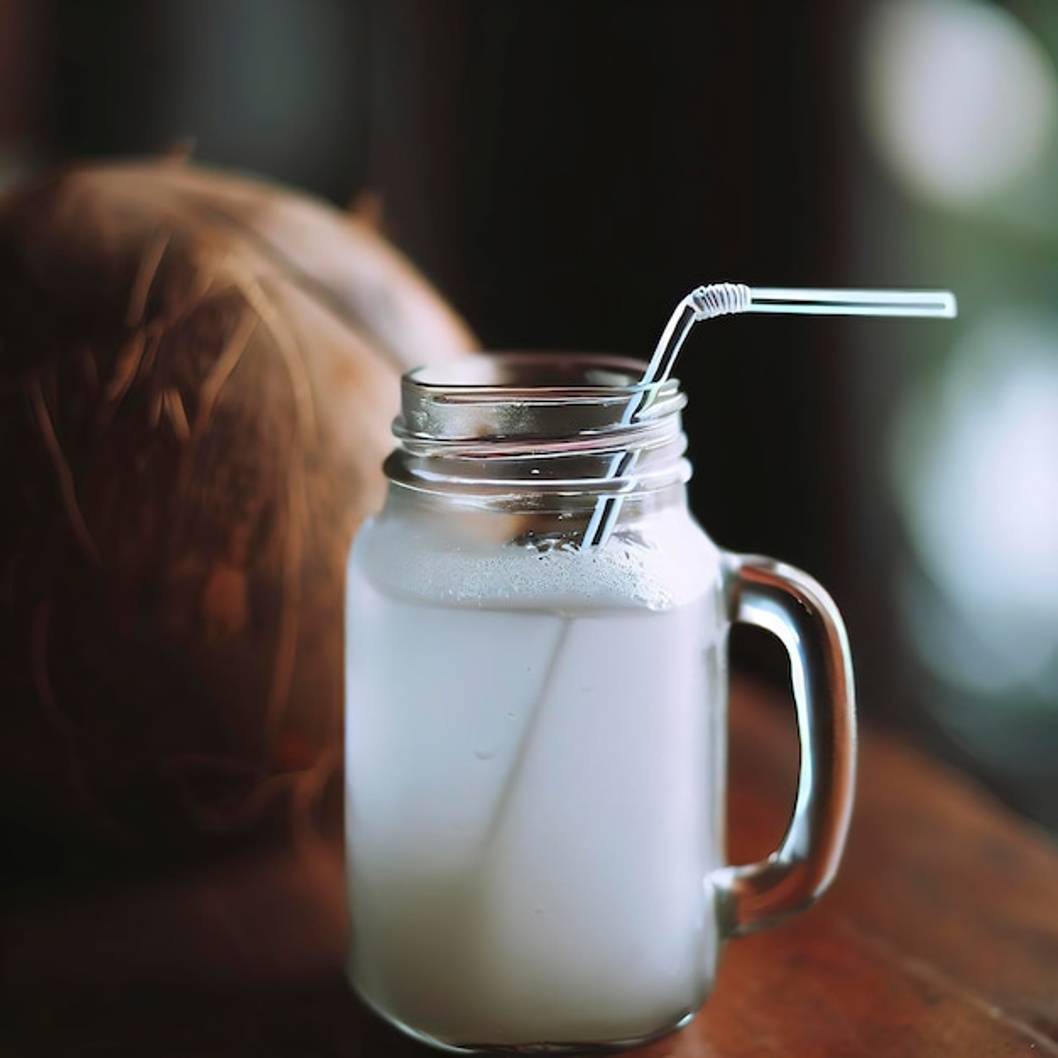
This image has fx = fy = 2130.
How long is the jar rim at its longest point?
[A] 1.3 cm
[B] 12.8 cm
[C] 5.9 cm
[D] 2.7 cm
Answer: [C] 5.9 cm
What is the longest measurement of the jar handle?
[A] 11.0 cm
[B] 7.0 cm
Answer: [B] 7.0 cm
Tell me how wide the clear plastic straw near <730, 306> is. I need it in cm.
Answer: 0.6 cm
Report the depth value at the jar handle.
[A] 43.8 cm
[B] 79.7 cm
Answer: [A] 43.8 cm
